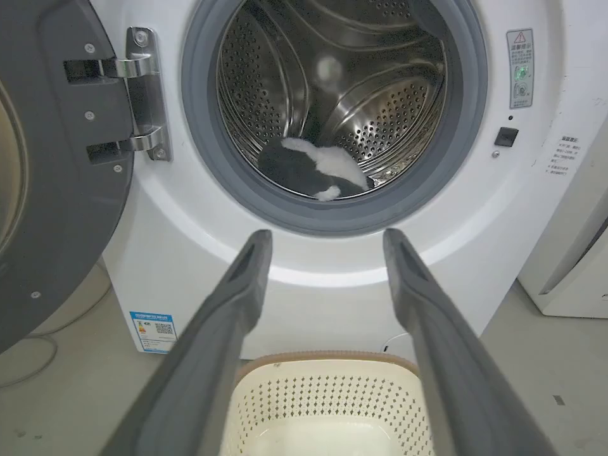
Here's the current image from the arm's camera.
### Range to the spot at (65,32)?
10.1 inches

### Range to the spot at (508,232)?
15.6 inches

### Range to the spot at (211,236)?
17.8 inches

### Range to the spot at (98,230)?
13.9 inches

### Range to the spot at (213,245)?
17.8 inches

